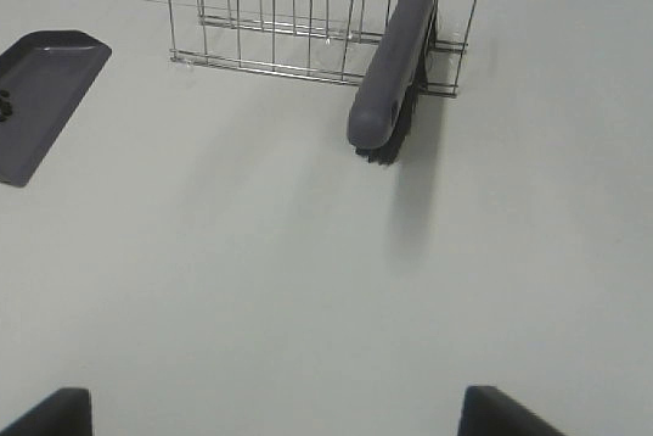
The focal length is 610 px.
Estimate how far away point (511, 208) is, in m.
0.49
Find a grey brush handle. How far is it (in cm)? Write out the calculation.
Pixel: (390, 72)
Opposite edges: (370, 64), (411, 80)
Size in the image = √((411 − 370)² + (80 − 64)²) = 44 px
Real size ≈ 3.0 cm
Depth = focal length × real size ÷ size in the image = 610 × 3.0 ÷ 44 = 41.6 cm
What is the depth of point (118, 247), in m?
0.47
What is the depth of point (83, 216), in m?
0.50
